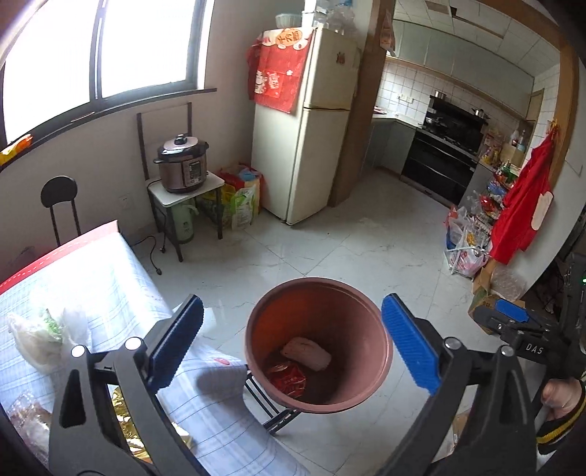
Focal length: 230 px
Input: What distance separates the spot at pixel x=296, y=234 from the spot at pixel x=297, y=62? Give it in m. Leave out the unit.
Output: 1.16
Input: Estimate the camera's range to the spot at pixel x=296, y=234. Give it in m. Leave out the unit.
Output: 1.64
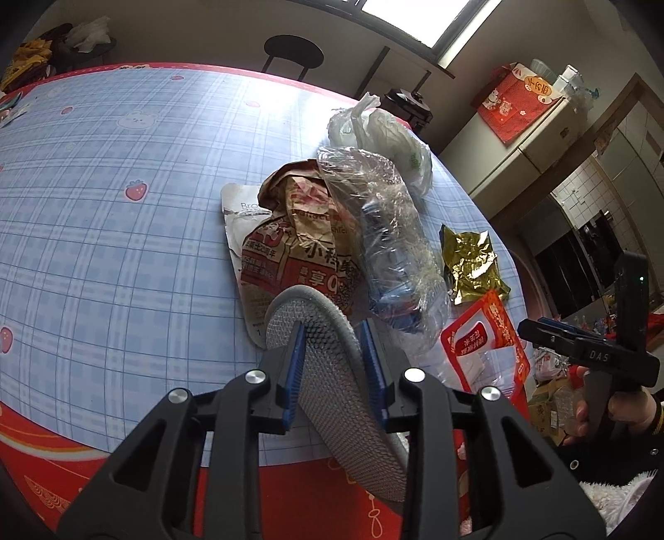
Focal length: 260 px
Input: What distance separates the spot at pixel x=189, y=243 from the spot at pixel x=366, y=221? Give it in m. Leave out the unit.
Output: 0.15
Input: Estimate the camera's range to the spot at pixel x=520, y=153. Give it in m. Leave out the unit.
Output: 1.12
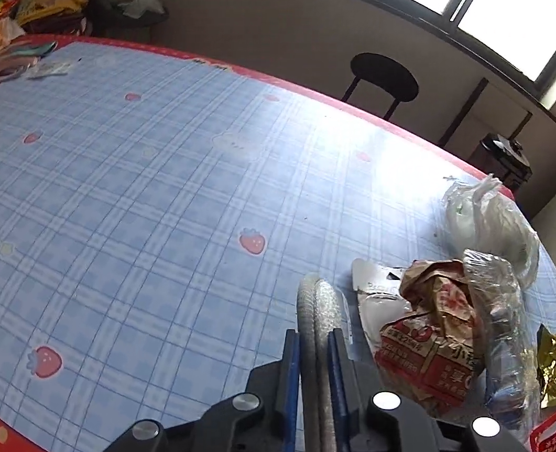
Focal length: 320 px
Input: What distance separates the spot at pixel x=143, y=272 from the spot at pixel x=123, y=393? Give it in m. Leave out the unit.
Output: 0.10
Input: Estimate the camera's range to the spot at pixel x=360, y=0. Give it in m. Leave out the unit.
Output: 1.01
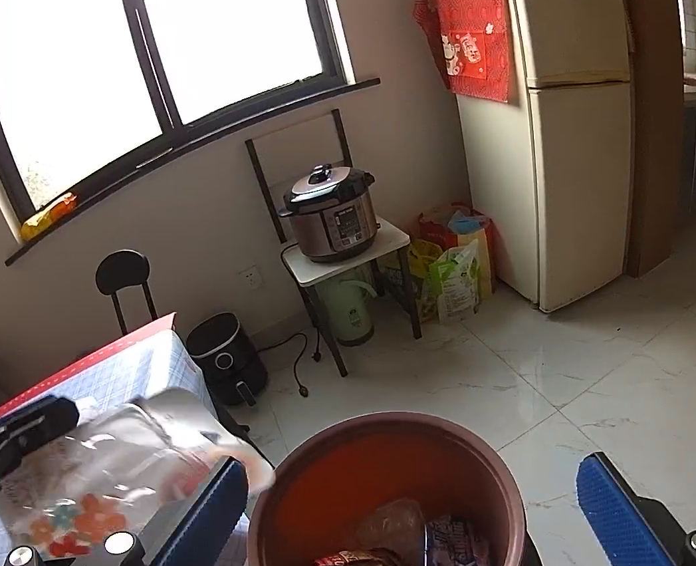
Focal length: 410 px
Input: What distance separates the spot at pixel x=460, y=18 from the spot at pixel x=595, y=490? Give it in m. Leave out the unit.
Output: 1.49
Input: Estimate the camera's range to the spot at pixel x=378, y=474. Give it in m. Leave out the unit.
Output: 0.43
